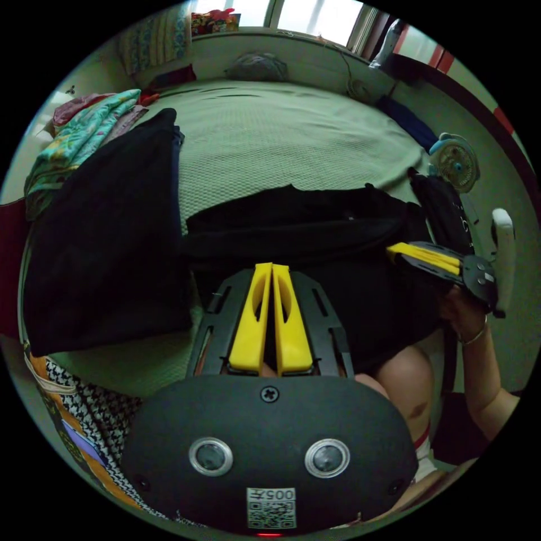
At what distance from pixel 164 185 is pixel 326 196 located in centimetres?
38.2

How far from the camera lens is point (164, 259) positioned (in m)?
0.240

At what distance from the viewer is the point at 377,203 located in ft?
1.336

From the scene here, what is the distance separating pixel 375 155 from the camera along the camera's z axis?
1.755 ft

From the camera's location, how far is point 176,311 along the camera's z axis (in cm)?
24.4

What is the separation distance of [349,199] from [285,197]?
0.182 metres

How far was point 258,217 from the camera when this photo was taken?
0.344 meters

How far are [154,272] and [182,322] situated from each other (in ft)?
0.328

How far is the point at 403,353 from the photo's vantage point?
0.311 m

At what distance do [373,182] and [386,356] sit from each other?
0.577m

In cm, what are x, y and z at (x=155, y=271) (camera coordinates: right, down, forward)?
(-20.3, -0.6, 22.9)

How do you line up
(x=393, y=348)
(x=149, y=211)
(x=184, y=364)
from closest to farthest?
(x=149, y=211)
(x=184, y=364)
(x=393, y=348)

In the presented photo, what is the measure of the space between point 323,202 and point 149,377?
1.963ft

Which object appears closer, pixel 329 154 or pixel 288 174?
pixel 288 174

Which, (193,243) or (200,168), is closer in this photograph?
(193,243)

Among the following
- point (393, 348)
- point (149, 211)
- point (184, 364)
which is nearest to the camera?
point (149, 211)

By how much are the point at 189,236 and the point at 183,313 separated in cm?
14.6

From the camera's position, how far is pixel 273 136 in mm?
434

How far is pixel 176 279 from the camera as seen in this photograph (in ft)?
0.831

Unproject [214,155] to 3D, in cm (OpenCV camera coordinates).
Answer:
(-17.2, -34.3, 36.3)

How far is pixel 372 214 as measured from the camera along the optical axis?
1.307 ft

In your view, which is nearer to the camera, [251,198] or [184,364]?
[184,364]

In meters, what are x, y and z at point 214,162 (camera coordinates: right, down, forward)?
(-0.165, -0.312, 0.357)
